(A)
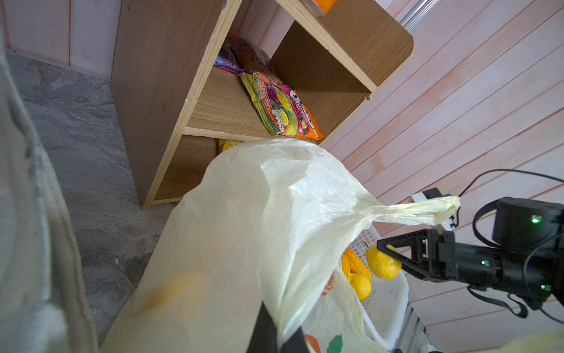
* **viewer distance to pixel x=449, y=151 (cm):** 61.6
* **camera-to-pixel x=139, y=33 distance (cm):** 26.9
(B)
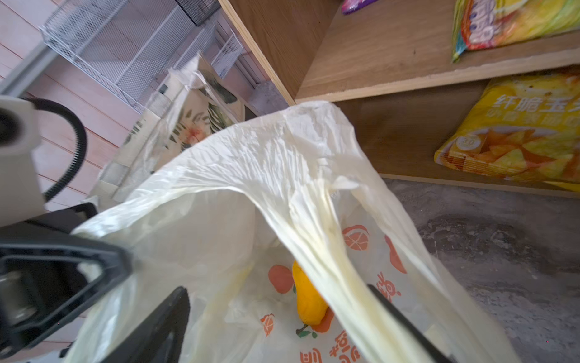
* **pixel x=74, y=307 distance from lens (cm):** 10.8
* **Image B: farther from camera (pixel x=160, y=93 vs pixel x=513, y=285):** pixel x=160, y=93
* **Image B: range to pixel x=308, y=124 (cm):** 13.5
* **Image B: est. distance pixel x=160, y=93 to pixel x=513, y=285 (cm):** 55.9
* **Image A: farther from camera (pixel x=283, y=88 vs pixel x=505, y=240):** pixel x=283, y=88
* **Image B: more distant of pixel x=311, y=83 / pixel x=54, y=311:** pixel x=311, y=83
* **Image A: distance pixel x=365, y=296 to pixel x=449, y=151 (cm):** 49.7
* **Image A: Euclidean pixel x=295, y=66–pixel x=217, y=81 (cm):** 23.1
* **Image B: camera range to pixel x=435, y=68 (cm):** 16.8
